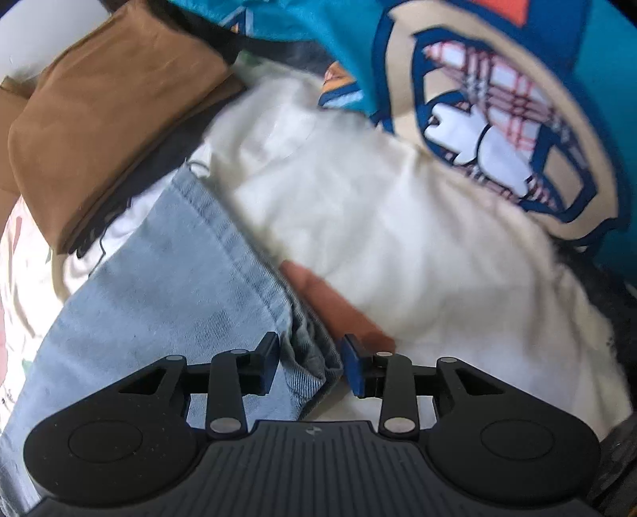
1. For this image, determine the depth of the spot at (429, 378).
It's roughly 8.7 centimeters from the lens.
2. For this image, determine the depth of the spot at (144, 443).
It's roughly 4.6 centimeters from the lens.
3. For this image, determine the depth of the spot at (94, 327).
It's roughly 22.6 centimeters from the lens.
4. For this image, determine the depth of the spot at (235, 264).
It's roughly 20.2 centimeters from the lens.
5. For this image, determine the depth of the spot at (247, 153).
It's roughly 23.2 centimeters from the lens.
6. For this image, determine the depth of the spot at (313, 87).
It's roughly 24.2 centimeters from the lens.
